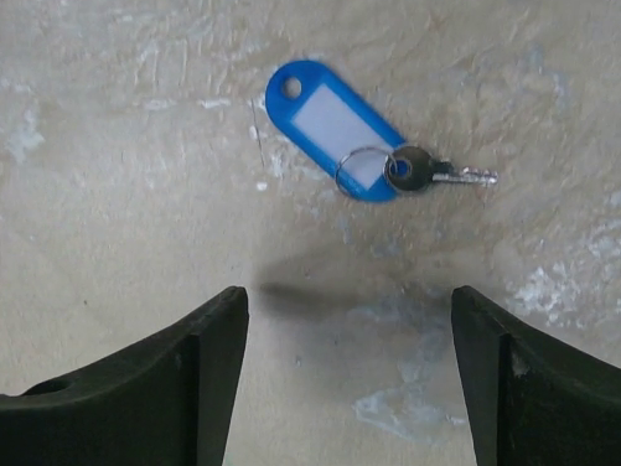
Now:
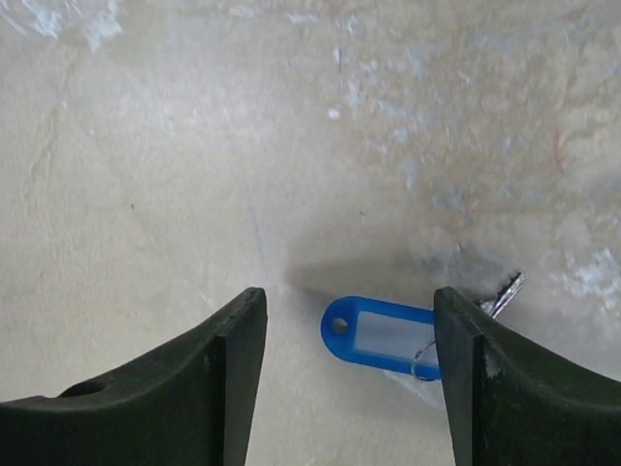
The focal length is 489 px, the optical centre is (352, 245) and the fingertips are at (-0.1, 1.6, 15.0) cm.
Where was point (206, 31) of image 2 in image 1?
[126, 128]
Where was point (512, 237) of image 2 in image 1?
[451, 272]
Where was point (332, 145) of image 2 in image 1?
[266, 215]
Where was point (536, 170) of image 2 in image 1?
[459, 208]
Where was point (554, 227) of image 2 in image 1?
[487, 257]
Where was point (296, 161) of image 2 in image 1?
[235, 235]
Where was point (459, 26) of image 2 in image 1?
[362, 89]
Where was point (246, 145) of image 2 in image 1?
[184, 228]
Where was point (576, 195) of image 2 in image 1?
[502, 224]
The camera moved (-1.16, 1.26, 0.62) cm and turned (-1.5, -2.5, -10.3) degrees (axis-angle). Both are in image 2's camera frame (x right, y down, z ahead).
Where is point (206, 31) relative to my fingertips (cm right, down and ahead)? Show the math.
In image 1: (126, 128)
Lens distortion: small
With the camera's turn undone = (126, 128) rotated by (1.5, 2.5, 10.3) degrees = (175, 80)
Disparity in y = 80 − 31 = 49 px
Pixels from centre = 80 − 245 = -165 px
Depth = (focal length × move down − pixels from centre × move ahead) / disparity = (489 × 1.26 − (-165) × 0.62) / 49 = (616.14 − (-102.3)) / 49 = 718.44 / 49 = 14.7 cm
Right of the camera = (x − centre x) × depth / focal length = (206 − 352) × 14.7 / 489 = -4.4 cm
Down from the camera = (y − centre y) × depth / focal length = (31 − 245) × 14.7 / 489 = -6.4 cm
Offset = (right, down, depth) − fingertips = (-4.4, -6.4, 14.7) − (-0.1, 1.6, 15.0) = (-4.3, -8.0, -0.3) cm
Would the fingertips close on that exact spot? no
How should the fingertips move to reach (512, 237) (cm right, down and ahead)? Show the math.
In image 1: (451, 272)
Lens distortion: small
With the camera's turn undone = (451, 272) rotated by (1.5, 2.5, 10.3) degrees = (468, 279)
Disparity in x = 468 − 512 = -44 px
Pixels from centre = 468 − 352 = 116 px
Depth = (focal length × move right − pixels from centre × move ahead) / disparity = (489 × (-1.16) − 116 × 0.62) / (-44) = (-567.24 − 71.92) / (-44) = -639.16 / (-44) = 14.5 cm
Right of the camera = (x − centre x) × depth / focal length = (512 − 352) × 14.5 / 489 = 4.7 cm
Down from the camera = (y − centre y) × depth / focal length = (237 − 245) × 14.5 / 489 = -0.2 cm
Offset = (right, down, depth) − fingertips = (4.7, -0.2, 14.5) − (-0.1, 1.6, 15.0) = (4.8, -1.8, -0.5) cm
Would the fingertips close on that exact spot? maybe
